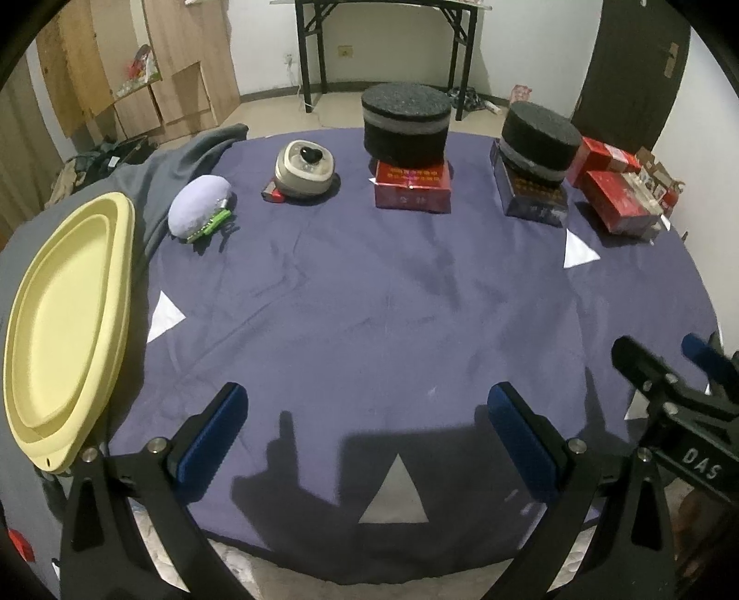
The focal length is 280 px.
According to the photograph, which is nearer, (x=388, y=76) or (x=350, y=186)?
(x=350, y=186)

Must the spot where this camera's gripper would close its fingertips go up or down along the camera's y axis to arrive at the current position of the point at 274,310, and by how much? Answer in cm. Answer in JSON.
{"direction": "up", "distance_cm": 2.9}

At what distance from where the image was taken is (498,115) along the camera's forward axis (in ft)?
4.81

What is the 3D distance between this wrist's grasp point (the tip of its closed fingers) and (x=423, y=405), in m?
0.05

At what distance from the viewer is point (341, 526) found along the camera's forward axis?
0.12m

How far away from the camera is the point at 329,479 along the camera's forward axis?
5.35 inches

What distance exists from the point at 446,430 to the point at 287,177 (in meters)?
0.21

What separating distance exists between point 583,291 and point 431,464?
179mm

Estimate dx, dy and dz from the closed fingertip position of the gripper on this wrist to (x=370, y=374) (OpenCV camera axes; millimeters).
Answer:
(1, 8, 33)

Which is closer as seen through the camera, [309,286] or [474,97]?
[309,286]

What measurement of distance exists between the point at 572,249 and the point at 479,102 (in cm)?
191.0

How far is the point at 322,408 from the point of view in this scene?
15.5cm

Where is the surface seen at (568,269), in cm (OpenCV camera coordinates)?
(16.7, -2.8, 19.2)

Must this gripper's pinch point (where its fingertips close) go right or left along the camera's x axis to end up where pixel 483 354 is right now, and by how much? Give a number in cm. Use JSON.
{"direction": "right", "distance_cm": 7.3}

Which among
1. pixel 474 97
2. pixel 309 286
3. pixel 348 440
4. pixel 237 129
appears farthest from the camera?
pixel 474 97

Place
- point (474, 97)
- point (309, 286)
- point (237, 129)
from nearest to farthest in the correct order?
point (309, 286), point (237, 129), point (474, 97)

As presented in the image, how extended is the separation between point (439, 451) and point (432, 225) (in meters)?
0.16

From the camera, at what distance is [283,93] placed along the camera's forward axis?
1.49 metres

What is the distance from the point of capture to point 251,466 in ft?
0.45

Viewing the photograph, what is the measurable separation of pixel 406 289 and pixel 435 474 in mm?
119

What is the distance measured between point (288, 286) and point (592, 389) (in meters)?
0.23

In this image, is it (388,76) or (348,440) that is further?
(388,76)

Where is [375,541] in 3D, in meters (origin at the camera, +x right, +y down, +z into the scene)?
(0.003, 0.136, 0.118)

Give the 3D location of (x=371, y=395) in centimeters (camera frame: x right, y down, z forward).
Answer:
(0.1, 5.4, 15.8)

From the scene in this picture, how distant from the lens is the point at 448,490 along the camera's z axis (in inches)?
5.17

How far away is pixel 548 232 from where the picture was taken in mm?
209

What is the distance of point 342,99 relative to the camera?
1439mm
